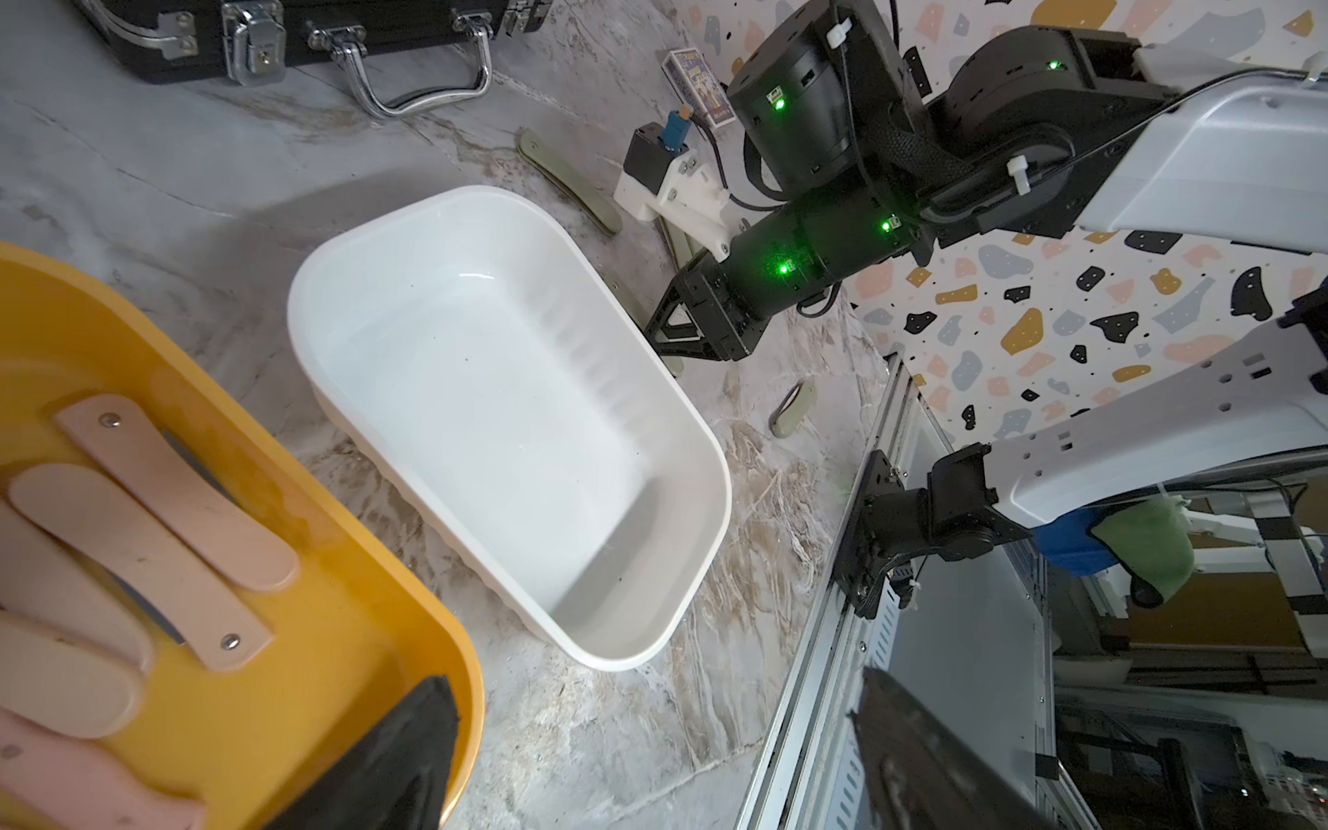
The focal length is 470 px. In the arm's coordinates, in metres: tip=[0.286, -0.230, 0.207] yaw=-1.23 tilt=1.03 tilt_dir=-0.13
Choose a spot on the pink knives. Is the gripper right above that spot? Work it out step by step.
Pink knives: at (180, 495)
Going straight down, the gripper lands at: (465, 670)
Gap right in the picture ≈ -0.109 m
Gap up in the picture ≈ 0.062 m
Picture right, in the arm's axes = (cos(yaw), sin(yaw)) = (cos(-1.23), sin(-1.23)) = (0.334, -0.942)
Picture up, in the arm's axes = (-sin(yaw), cos(yaw)) = (0.942, 0.334)
Move = gap right * picture right + gap up * picture up = -0.109 * (0.334, -0.942) + 0.062 * (0.942, 0.334) = (0.022, 0.123) m
Target = tip + move = (0.286, -0.230) + (0.022, 0.123) = (0.308, -0.107) m
Length of the move = sqrt(0.022^2 + 0.123^2) = 0.125 m
Lined up (within 0.02 m)? 0.125 >= 0.02, so no
